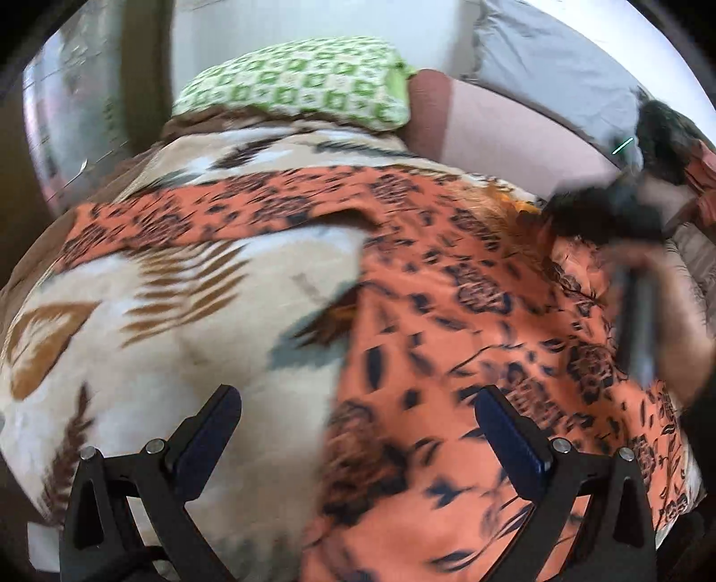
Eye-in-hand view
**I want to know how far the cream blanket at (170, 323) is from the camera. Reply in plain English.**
I'd estimate 167mm.

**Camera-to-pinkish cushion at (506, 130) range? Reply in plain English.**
Depth: 447mm.

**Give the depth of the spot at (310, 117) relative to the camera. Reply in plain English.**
It's roughly 409mm from the lens.

